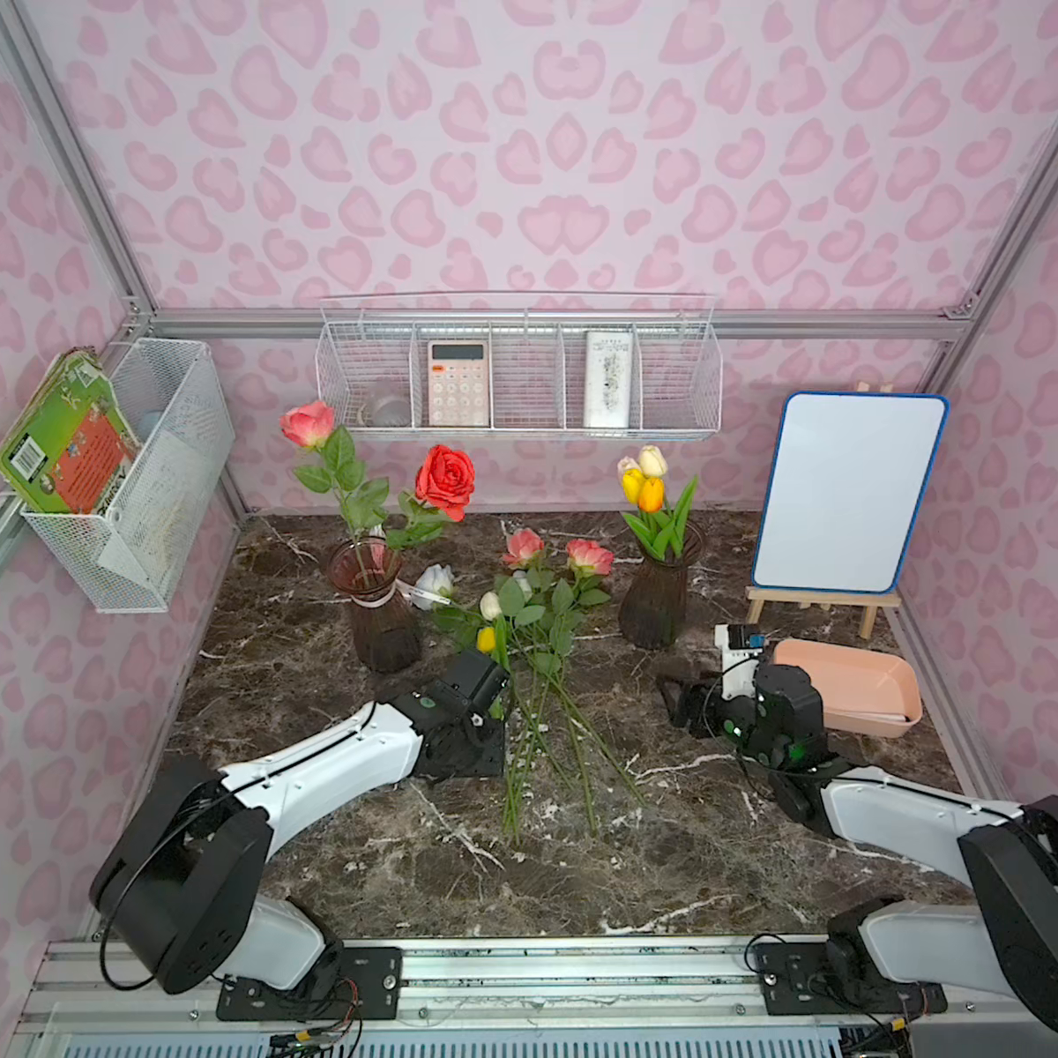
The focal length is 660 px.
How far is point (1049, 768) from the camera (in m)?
0.869
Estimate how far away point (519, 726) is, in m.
0.954
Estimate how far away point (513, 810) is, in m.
0.874
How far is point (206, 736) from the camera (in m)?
0.954
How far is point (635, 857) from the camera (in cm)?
83.9
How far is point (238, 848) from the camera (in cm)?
42.8
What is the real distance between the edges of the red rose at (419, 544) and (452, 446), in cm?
15.9
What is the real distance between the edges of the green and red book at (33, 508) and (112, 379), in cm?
18.4
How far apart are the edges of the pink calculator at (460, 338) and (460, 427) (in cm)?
13.0
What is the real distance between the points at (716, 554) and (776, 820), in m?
0.465
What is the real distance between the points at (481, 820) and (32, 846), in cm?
52.4
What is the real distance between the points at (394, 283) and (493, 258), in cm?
14.8
